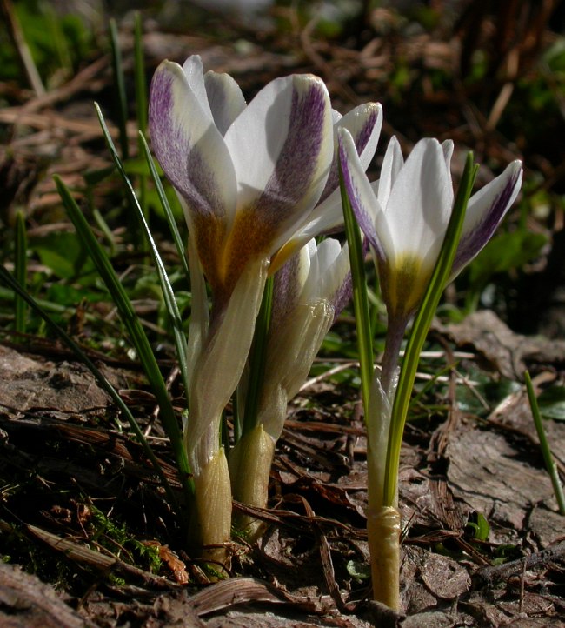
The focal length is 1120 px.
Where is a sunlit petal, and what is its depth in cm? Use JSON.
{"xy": [189, 144], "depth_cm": 21.5}
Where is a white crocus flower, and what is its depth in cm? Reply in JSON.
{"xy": [240, 223], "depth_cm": 22.3}
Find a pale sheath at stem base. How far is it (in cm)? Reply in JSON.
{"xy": [212, 509], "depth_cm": 23.2}
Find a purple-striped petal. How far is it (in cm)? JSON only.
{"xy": [282, 151], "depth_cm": 21.6}
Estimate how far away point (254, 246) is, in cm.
22.4
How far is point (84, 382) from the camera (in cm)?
30.0
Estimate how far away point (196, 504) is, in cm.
23.3
